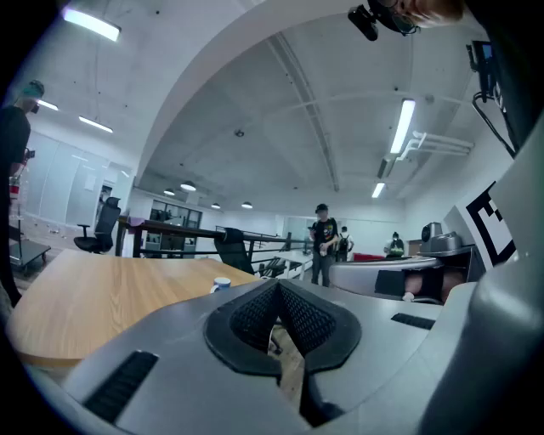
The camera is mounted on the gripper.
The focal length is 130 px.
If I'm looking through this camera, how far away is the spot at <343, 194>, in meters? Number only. 5.021
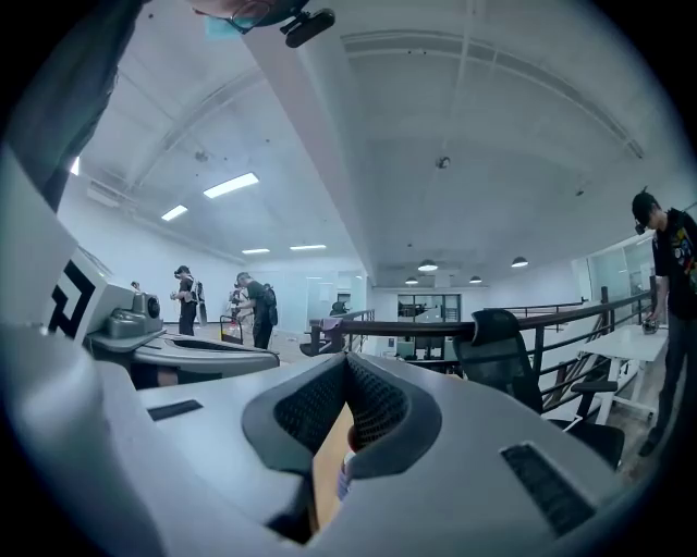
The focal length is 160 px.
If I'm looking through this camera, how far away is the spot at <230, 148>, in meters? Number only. 2.003
